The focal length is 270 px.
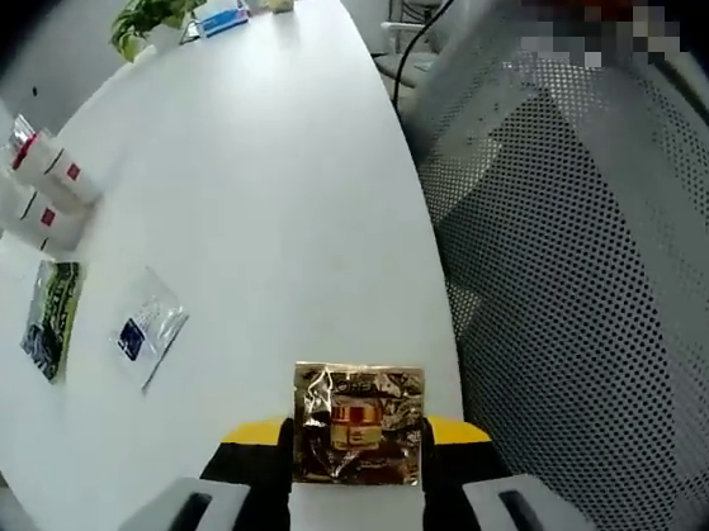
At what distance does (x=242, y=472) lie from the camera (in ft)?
0.190

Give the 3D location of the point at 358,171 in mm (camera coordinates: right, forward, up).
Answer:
(3, 173, 63)

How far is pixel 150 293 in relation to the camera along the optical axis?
0.135 metres

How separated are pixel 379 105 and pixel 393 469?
0.264m

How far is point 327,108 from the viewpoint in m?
0.210

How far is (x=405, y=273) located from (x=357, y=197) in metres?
0.057

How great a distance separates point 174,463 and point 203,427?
35 mm

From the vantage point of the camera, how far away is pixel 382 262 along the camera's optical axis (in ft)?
0.472

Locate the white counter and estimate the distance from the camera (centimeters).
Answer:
[264,190], 16.7 centimeters

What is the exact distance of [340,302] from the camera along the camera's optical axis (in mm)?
134

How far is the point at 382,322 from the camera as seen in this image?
13.0 cm

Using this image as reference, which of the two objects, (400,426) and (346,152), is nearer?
(400,426)

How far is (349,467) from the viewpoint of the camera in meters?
0.091

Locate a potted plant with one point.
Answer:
(159, 10)

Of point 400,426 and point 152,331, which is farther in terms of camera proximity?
point 152,331

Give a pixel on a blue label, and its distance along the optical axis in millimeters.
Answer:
(130, 340), 122 millimeters

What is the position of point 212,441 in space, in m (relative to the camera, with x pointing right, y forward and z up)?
(-0.074, 0.101, -0.088)

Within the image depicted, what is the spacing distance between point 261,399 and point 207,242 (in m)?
0.100

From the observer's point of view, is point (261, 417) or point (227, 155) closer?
point (261, 417)

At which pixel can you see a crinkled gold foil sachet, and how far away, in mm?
(359, 425), 97 mm

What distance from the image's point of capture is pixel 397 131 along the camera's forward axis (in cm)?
19.5
